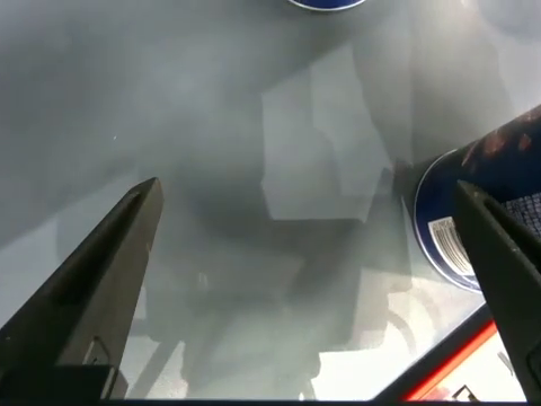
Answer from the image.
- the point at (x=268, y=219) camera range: 16.5 cm.
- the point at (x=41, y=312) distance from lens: 7.5 cm.
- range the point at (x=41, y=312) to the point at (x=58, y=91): 13.4 cm.
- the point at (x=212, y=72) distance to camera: 17.9 cm.
